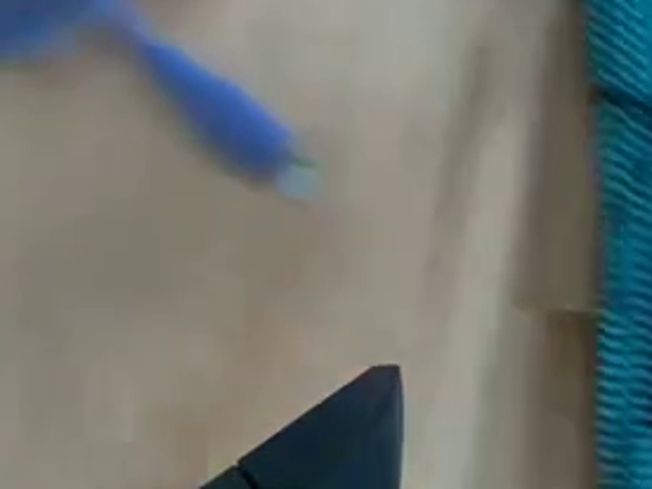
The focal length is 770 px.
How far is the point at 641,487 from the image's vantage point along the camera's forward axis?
5.25 inches

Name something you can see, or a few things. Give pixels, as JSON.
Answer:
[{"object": "teal cable", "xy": [648, 287]}]

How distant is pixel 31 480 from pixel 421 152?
8.6cm

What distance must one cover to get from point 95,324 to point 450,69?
7.3 cm

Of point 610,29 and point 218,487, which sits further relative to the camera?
point 610,29

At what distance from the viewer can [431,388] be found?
0.451 feet

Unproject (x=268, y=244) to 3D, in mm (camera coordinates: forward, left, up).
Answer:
(135, 9, 0)

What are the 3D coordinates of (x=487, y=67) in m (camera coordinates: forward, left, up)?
(0.133, -0.029, 0.031)

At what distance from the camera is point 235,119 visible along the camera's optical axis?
13.2 cm

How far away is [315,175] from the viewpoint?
13.4 cm

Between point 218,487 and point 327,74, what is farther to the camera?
point 327,74

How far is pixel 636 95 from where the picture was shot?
5.04 inches

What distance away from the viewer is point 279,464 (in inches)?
2.97

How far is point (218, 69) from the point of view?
0.435 ft

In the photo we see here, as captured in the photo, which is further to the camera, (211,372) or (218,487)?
(211,372)

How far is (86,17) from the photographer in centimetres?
13.0

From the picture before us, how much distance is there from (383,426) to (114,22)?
0.081 meters
